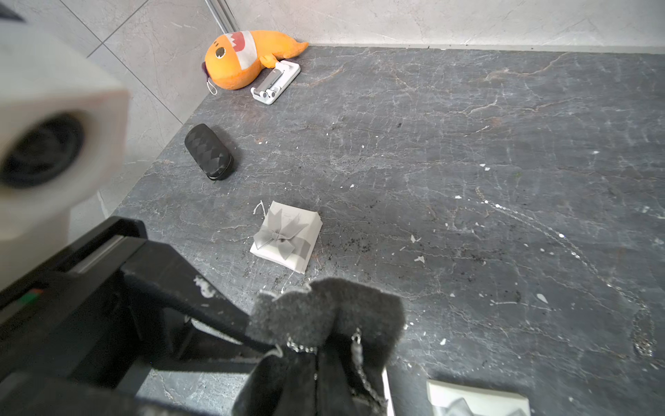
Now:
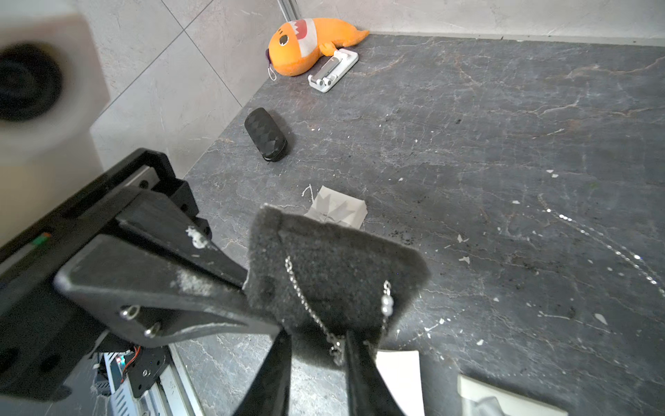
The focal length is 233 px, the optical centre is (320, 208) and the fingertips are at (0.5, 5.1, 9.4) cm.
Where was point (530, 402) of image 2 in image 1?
[494, 395]
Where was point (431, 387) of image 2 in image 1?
[402, 399]
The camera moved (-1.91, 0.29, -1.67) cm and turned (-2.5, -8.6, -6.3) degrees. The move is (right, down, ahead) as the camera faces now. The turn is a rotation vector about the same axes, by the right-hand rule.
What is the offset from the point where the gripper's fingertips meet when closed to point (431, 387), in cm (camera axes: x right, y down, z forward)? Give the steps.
Same point in image 1: (402, 399)
Lens distortion: small
With the camera's turn undone = (402, 399) rotated by (2.5, 8.6, 6.3) degrees = (418, 403)
Disparity in y = 403 - 387 = 16 px
Pixels from centre = 403 - 208 = 195 px
Depth = (focal length * move down - pixels from centre * move ahead) / disparity = (233 * 0.29 - 195 * (-1.67)) / 16 = (67.57 - (-325.65)) / 16 = 393.22 / 16 = 24.6 cm
Right of the camera ~ 11.8 cm
Down from the camera ~ 17.6 cm
Offset = (right, down, depth) - fingertips = (11.8, 17.6, 24.6) - (0.5, 5.1, 9.4) = (11.3, 12.5, 15.2) cm
Between the fingers? no
